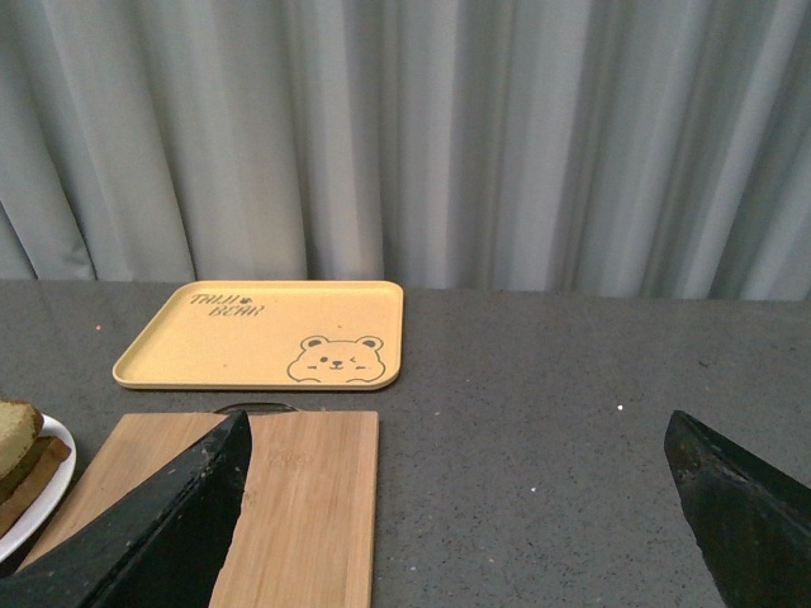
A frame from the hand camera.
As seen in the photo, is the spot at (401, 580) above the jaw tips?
no
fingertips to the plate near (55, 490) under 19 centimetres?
no
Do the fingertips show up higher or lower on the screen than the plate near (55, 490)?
higher
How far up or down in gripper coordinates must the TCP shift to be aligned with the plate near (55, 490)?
down 24.8 centimetres
